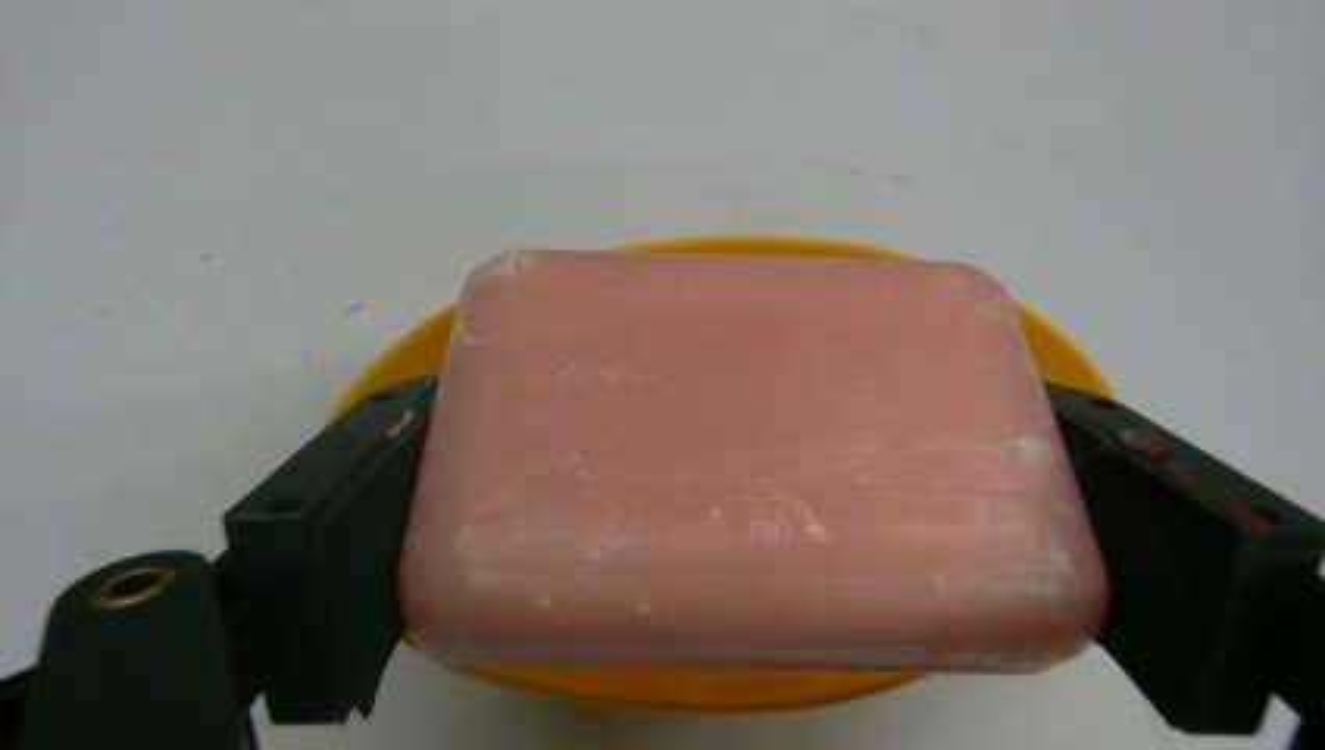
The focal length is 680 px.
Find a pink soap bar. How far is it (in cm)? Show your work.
Pixel: (748, 479)
Opposite edges: (428, 456), (1068, 465)
Size in the image = sqrt((1068 - 428)**2 + (465 - 456)**2) = 640 px
True size ~ 7.2 cm
Distance from the camera = focal length * true size / size in the image = 680 * 7.2 / 640 = 7.7 cm
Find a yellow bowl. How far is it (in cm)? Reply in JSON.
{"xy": [654, 689], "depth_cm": 9.6}
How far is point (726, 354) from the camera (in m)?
0.081
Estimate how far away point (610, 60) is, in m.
0.220
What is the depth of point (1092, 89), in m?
0.228
